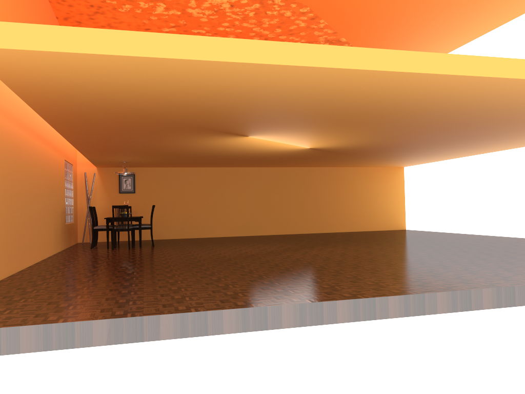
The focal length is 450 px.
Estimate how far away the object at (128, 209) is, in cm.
881.1
